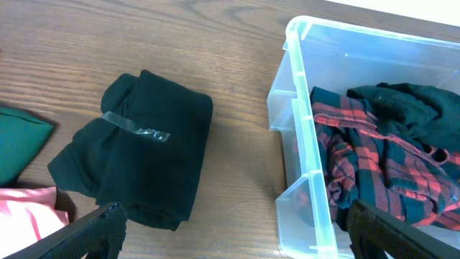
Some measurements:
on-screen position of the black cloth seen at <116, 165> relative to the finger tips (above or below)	above
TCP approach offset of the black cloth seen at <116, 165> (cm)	13
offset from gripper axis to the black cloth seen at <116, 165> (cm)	12 to the left, 7 down
